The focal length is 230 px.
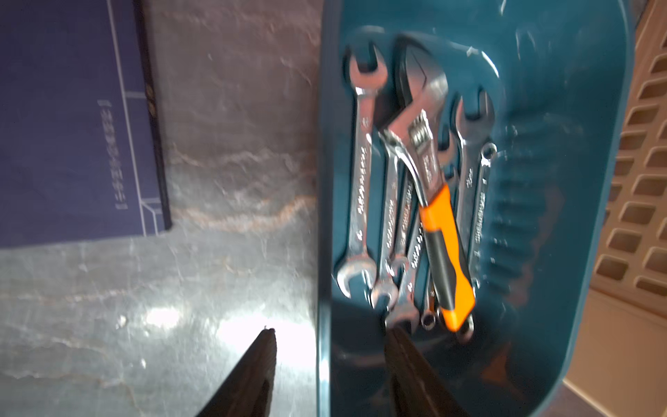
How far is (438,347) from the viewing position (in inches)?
7.68

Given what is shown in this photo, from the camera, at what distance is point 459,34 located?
149 millimetres

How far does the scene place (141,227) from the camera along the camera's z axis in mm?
125

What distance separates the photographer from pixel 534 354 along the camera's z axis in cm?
16.1

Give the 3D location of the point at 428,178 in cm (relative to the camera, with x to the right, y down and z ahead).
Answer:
(6.5, -1.7, 15.7)

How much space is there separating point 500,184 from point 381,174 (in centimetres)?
9.8

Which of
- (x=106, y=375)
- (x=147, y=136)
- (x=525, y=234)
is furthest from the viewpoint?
(x=525, y=234)

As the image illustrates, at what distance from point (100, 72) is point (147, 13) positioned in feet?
0.120

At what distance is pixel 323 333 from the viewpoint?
94mm

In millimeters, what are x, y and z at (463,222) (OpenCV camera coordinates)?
(105, 12, 185)

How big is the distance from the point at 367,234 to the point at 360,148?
0.057 m

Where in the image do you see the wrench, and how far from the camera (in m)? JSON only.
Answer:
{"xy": [438, 216], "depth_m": 0.159}

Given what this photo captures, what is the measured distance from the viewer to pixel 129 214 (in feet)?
0.402

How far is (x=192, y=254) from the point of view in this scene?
0.466 ft

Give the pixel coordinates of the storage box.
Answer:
(322, 223)

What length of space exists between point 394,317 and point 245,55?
19.4 centimetres

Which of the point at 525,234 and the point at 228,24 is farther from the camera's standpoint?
the point at 525,234

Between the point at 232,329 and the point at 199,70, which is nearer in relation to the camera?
the point at 199,70

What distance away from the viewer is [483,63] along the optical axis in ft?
0.536
